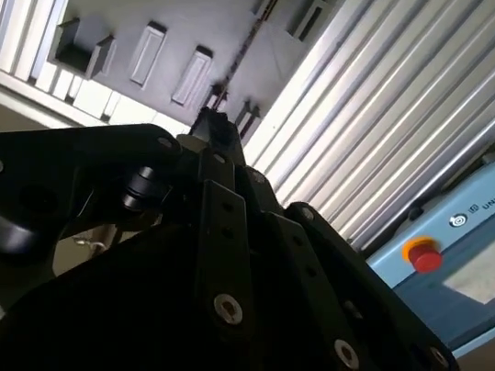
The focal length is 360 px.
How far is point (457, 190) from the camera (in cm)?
35.3
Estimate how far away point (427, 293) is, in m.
0.415
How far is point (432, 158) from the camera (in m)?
0.375
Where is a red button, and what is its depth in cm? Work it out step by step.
Location: (424, 256)
Opposite edges: (419, 244), (432, 271)
Span in pixels = sqrt((432 - 419)^2 + (271 - 244)^2) = 30 px
Actual span: about 3.0 cm
Distance from the camera = focal length * actual span / span in pixels = 360 * 3.0 / 30 = 36.0 cm
